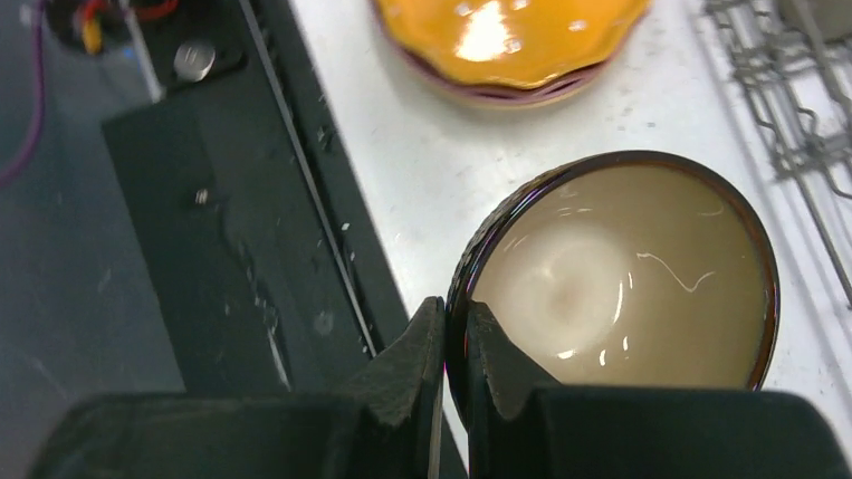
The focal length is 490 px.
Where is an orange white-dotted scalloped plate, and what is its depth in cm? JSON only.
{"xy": [508, 34], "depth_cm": 32.6}
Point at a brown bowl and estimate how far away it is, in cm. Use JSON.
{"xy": [616, 265], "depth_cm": 17.8}
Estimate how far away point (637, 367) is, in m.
0.18
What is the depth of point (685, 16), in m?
0.38
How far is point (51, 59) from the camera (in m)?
0.37
